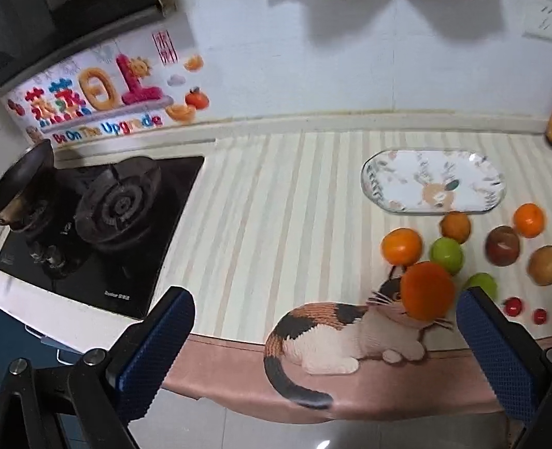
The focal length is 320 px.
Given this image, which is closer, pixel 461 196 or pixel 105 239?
pixel 461 196

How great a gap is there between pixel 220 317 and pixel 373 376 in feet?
0.83

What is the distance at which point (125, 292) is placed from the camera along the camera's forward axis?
22.20 inches

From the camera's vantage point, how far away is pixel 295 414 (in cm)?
42.4

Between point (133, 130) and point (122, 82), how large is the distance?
164 mm

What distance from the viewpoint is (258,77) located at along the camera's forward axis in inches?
24.50

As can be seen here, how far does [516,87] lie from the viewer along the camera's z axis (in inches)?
19.39

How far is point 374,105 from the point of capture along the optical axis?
62.9cm

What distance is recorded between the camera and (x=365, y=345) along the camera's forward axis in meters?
0.42

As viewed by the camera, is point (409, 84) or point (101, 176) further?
point (101, 176)

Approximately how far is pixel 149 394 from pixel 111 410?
0.03m

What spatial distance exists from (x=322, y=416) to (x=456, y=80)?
2.183 feet

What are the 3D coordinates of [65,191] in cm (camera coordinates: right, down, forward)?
(-64.4, -8.2, 81.0)

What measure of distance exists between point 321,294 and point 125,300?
36.7cm

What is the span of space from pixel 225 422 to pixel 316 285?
0.94 m

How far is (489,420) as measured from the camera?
0.83m

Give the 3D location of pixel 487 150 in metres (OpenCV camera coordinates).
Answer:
(0.455, -0.156, 0.565)

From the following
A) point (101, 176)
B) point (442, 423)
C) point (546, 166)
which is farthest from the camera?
point (442, 423)

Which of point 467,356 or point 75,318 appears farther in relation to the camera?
point 75,318

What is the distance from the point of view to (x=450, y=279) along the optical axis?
393 mm

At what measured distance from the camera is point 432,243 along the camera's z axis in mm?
485

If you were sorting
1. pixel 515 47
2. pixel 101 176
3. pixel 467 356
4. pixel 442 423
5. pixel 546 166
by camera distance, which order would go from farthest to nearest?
pixel 442 423
pixel 101 176
pixel 546 166
pixel 515 47
pixel 467 356

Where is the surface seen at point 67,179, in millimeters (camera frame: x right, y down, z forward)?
(-666, -120, 843)
